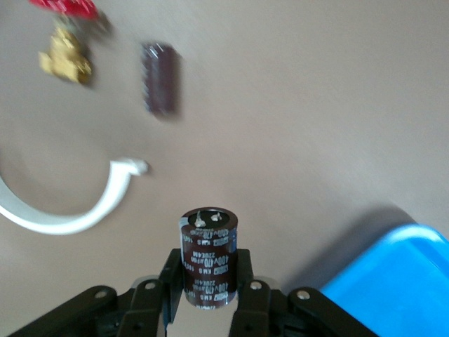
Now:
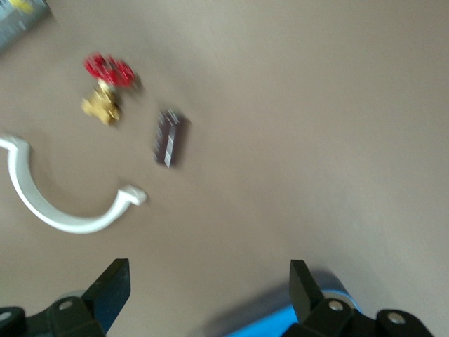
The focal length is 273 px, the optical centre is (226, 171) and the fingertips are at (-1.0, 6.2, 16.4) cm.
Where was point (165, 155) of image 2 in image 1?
[158, 100]
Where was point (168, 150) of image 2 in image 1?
[161, 93]
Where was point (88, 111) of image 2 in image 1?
[49, 69]
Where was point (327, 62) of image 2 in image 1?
out of view
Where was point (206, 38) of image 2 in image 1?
out of view
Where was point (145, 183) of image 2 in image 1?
[142, 150]
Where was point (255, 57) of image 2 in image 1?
out of view
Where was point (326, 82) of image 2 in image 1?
out of view
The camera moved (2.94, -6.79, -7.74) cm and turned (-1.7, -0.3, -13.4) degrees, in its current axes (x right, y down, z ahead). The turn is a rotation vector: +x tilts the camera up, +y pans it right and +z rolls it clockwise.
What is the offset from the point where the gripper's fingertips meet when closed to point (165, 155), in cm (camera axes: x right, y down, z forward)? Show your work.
Same point in image 1: (158, 100)
Lens distortion: small
Without the rotation = (158, 100) rotated by (1.7, 0.3, 13.4) degrees = (178, 78)
Shift in y = 78 − 155 = -77 px
Pixels from centre = 78 − 171 = -93 px
Depth = (focal length × move down − pixels from centre × move ahead) ÷ shift = (273 × (-6.79) − (-93) × (-7.74)) ÷ (-77) = (-1853.67 − 719.82) ÷ (-77) = -2573.49 ÷ (-77) = 33.4 cm
Right of the camera = (x − centre x) × depth ÷ focal length = (165 − 226) × 33.4 ÷ 273 = -7.5 cm
Down from the camera = (y − centre y) × depth ÷ focal length = (155 − 171) × 33.4 ÷ 273 = -2.0 cm
From the fingertips = (right, down, depth) − fingertips = (-7.5, -2.0, 33.4) − (-1.0, 6.2, 16.4) = (-6.5, -8.2, 17.0) cm
Between the fingers? no
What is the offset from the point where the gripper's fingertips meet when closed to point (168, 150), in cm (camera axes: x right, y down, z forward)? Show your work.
Same point in image 1: (161, 93)
Lens distortion: small
Without the rotation = (161, 93) rotated by (1.7, 0.3, 13.4) degrees = (183, 71)
Shift in y = 71 − 150 = -79 px
Pixels from centre = 71 − 171 = -100 px
Depth = (focal length × move down − pixels from centre × move ahead) ÷ shift = (273 × (-6.79) − (-100) × (-7.74)) ÷ (-79) = (-1853.67 − 774) ÷ (-79) = -2627.67 ÷ (-79) = 33.3 cm
Right of the camera = (x − centre x) × depth ÷ focal length = (168 − 226) × 33.3 ÷ 273 = -7.1 cm
Down from the camera = (y − centre y) × depth ÷ focal length = (150 − 171) × 33.3 ÷ 273 = -2.6 cm
From the fingertips = (right, down, depth) − fingertips = (-7.1, -2.6, 33.3) − (-1.0, 6.2, 16.4) = (-6.1, -8.8, 16.9) cm
Between the fingers? no
